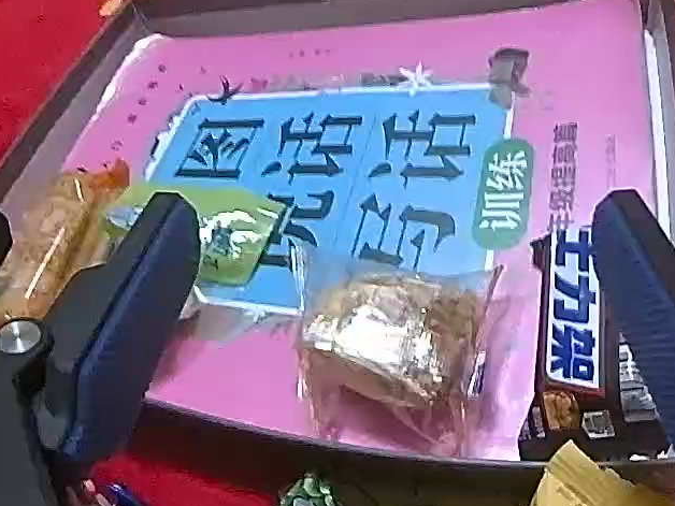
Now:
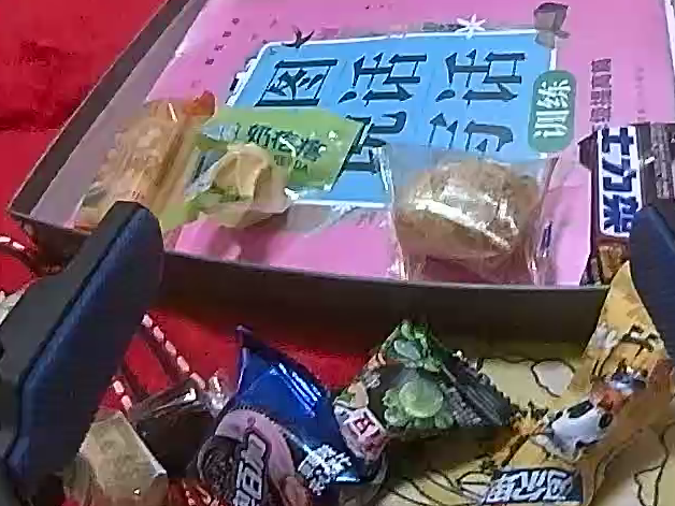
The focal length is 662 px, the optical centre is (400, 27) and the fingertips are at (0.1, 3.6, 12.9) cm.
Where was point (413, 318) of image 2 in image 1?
[319, 470]
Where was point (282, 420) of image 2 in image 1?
out of view
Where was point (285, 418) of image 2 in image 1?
out of view
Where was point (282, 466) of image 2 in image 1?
out of view
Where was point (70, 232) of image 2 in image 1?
out of view
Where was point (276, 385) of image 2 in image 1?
out of view
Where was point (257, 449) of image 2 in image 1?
out of view
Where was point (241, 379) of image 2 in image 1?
out of view
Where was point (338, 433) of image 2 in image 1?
out of view
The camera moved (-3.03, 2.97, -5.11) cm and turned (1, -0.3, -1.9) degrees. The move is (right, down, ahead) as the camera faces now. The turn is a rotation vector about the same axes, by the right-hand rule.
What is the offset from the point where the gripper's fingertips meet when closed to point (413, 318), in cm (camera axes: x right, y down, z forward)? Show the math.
Same point in image 1: (319, 470)
Lens distortion: too large to triangulate
Estimated depth ~ 20.7 cm
Right of the camera ~ 0.4 cm
Down from the camera ~ 9.8 cm
From the fingertips = (right, down, depth) - fingertips = (0.4, 9.8, 20.7) - (0.1, 3.6, 12.9) = (0.3, 6.2, 7.8) cm
If I closed now, would that point be between the fingertips? no
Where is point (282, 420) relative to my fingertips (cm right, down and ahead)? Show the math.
Same point in image 1: out of view, so can't triangulate
Estimated depth ~ 15.2 cm
Right of the camera ~ -3.2 cm
Down from the camera ~ 10.5 cm
From the fingertips = (right, down, depth) - fingertips = (-3.2, 10.5, 15.2) - (0.1, 3.6, 12.9) = (-3.3, 6.9, 2.3) cm
If I closed now, would that point be between the fingertips? no
